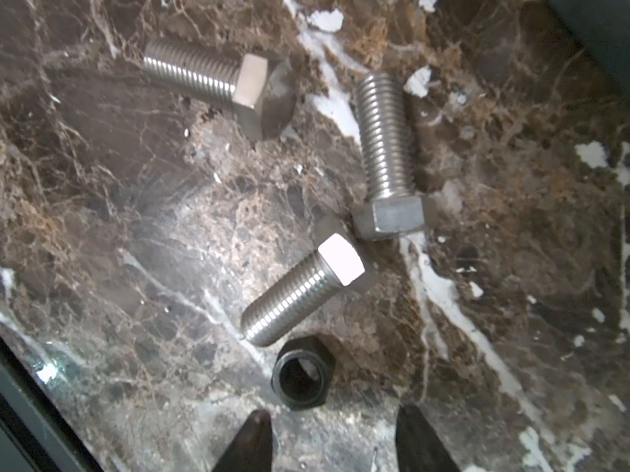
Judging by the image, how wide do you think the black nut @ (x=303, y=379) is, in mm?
20
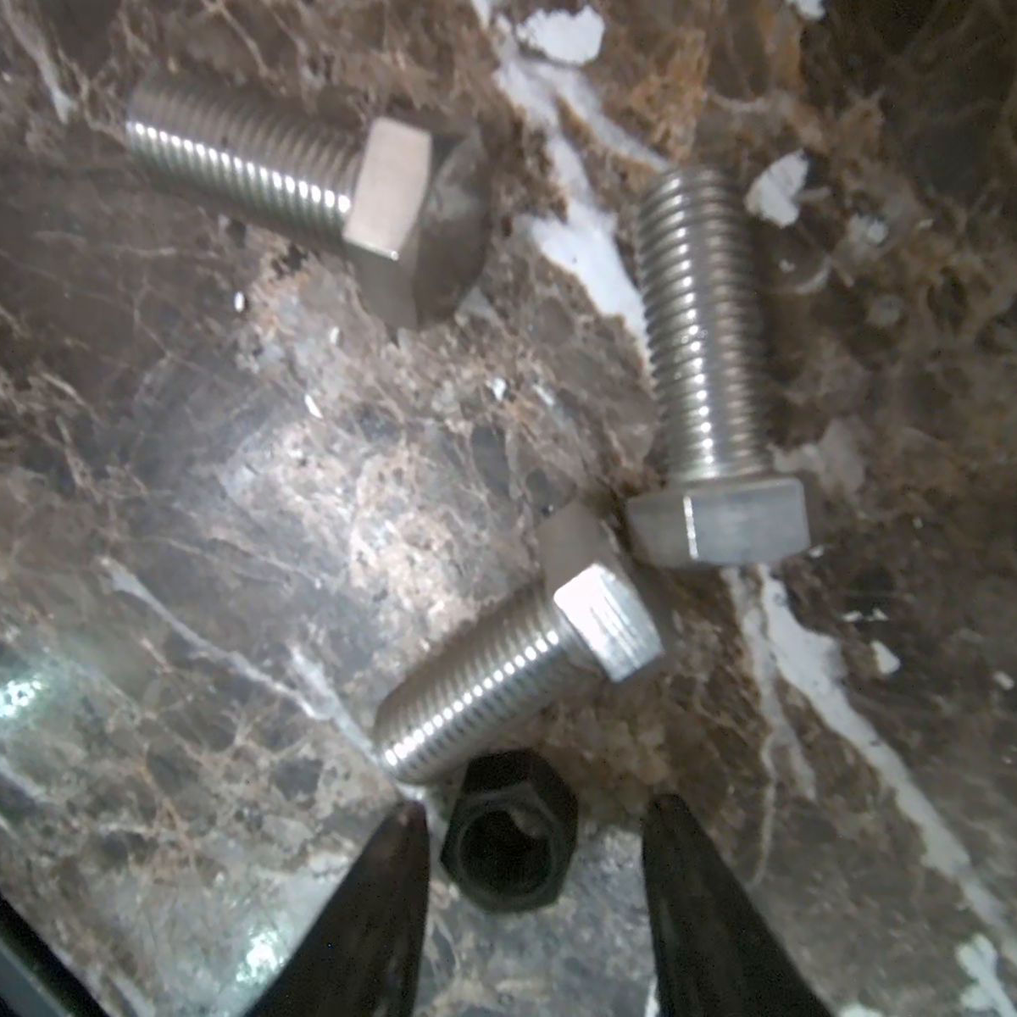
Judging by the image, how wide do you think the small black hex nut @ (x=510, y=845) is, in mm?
20
